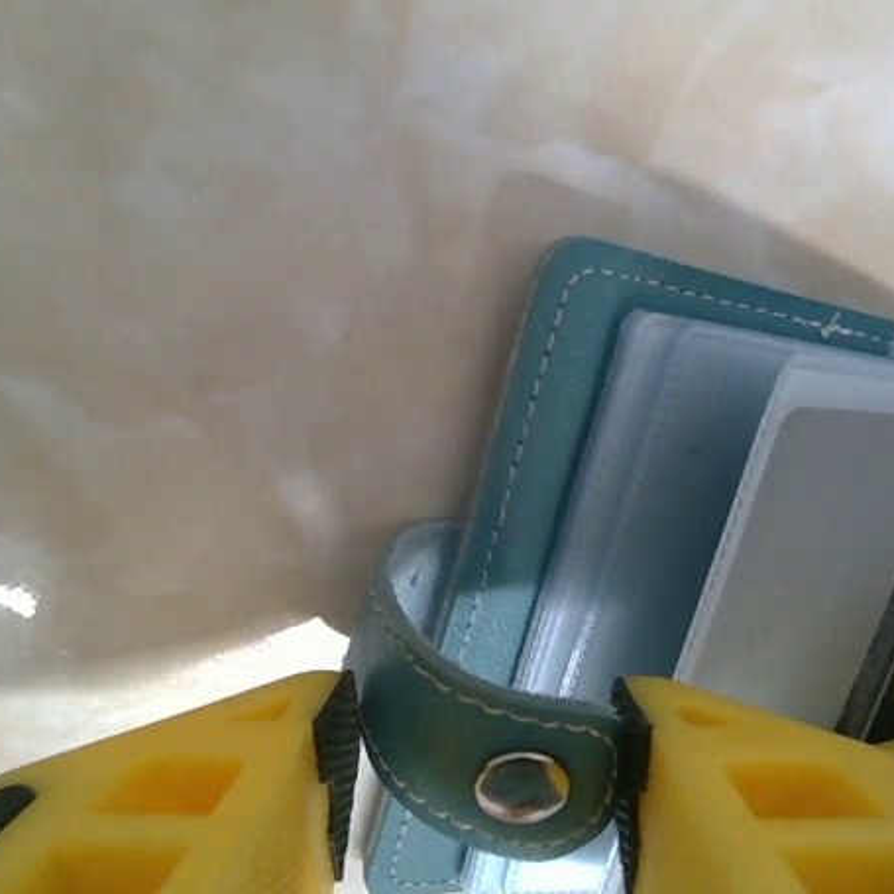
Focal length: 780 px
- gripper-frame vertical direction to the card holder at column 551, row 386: up
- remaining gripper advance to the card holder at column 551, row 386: 2 centimeters
